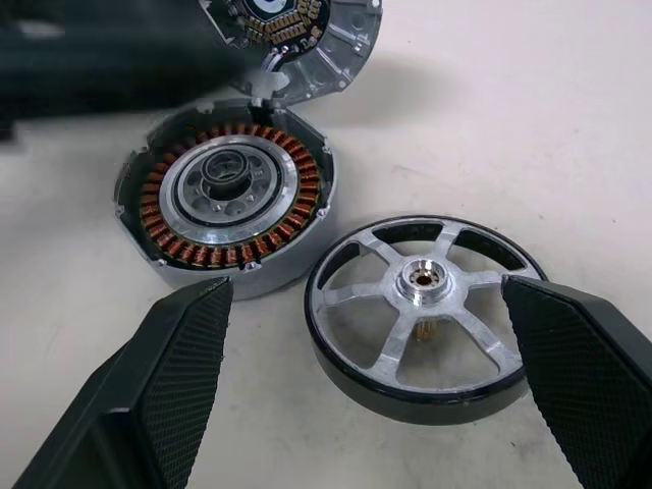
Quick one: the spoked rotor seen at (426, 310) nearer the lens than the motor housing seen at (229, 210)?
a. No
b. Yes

b. Yes

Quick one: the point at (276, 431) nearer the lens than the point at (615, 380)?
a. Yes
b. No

b. No

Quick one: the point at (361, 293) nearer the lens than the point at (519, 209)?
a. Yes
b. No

a. Yes

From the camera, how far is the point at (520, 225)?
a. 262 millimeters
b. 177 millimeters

b. 177 millimeters

